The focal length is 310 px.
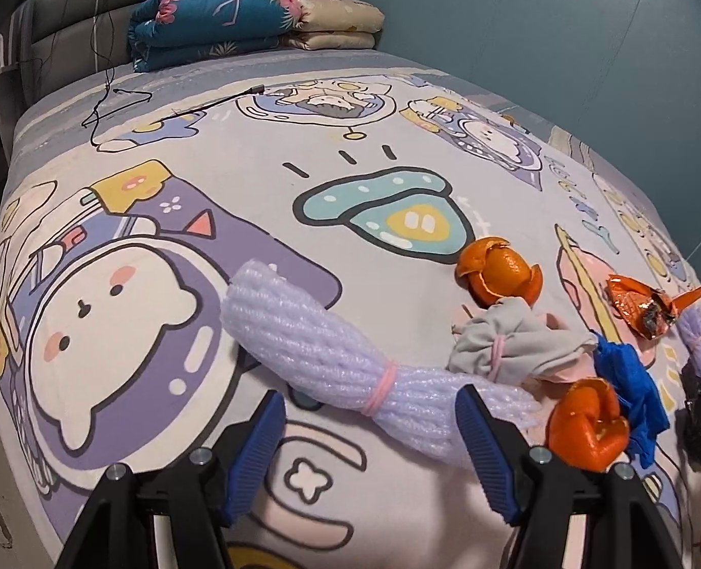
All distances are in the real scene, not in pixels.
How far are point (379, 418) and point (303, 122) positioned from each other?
0.354 metres

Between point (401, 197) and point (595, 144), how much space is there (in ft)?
4.857

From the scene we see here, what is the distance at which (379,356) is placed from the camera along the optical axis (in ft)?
0.404

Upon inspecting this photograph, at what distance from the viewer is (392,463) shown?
4.67 inches

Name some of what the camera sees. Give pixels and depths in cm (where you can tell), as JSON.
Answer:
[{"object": "lavender foam net", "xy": [293, 324]}, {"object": "black cable", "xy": [115, 96]}, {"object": "bed cover", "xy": [247, 213], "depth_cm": 22.0}, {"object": "grey-pink tied wad", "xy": [512, 346], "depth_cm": 13.5}]

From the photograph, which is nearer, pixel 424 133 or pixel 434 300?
pixel 434 300

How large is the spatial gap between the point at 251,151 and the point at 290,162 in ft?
0.155

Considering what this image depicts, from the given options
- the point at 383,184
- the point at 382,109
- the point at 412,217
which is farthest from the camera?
the point at 382,109

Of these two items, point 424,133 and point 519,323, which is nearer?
point 519,323

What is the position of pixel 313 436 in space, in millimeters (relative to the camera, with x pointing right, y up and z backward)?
(-17, -64, -121)

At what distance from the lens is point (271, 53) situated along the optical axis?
98.0 cm

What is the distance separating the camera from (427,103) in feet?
1.656

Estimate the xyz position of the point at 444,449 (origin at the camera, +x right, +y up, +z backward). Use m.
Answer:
(0.038, -0.067, -0.112)

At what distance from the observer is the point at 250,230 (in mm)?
209

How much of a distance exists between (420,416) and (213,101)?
2.079 feet

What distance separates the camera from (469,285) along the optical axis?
0.212 metres

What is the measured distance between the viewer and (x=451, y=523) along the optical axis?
0.101 m

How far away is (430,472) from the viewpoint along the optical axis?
11.7cm
